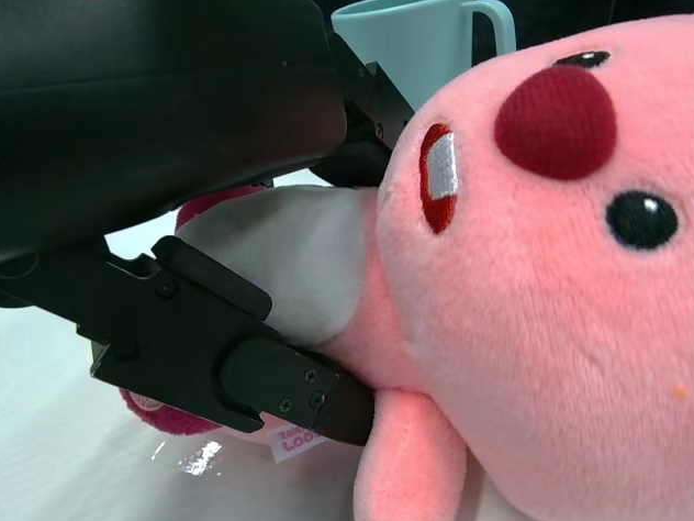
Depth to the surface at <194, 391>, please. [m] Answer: approximately 0.083 m
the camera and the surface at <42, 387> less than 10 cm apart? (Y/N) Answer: N
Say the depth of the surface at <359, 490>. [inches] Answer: approximately 3.6 in
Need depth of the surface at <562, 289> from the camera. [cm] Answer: approximately 6.5 cm
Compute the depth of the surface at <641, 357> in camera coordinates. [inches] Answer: approximately 2.4 in
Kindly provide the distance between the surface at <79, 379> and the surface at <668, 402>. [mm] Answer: approximately 199 mm
